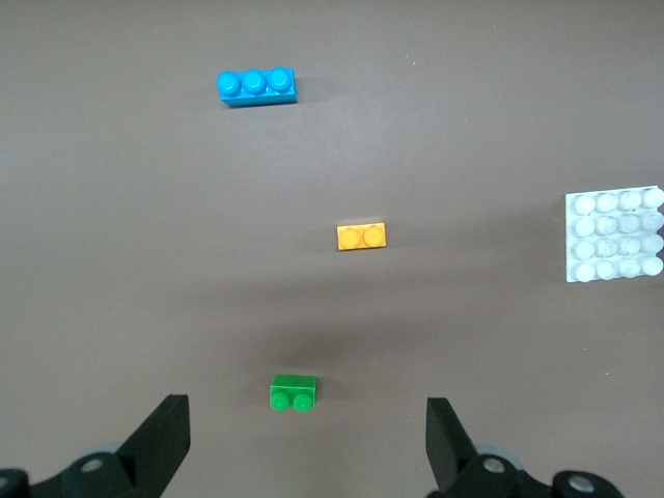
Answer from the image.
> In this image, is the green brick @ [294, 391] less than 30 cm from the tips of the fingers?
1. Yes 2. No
2. No
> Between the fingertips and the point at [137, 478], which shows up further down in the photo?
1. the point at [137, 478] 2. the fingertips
1. the point at [137, 478]
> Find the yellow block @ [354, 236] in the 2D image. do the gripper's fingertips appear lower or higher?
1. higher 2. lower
2. lower
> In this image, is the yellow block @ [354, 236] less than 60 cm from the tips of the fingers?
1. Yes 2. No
1. Yes
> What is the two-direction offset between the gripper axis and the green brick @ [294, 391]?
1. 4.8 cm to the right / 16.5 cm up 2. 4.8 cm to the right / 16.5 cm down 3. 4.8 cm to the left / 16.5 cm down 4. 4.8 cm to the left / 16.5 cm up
3. 4.8 cm to the left / 16.5 cm down
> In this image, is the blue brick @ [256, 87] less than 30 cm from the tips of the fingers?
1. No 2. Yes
1. No
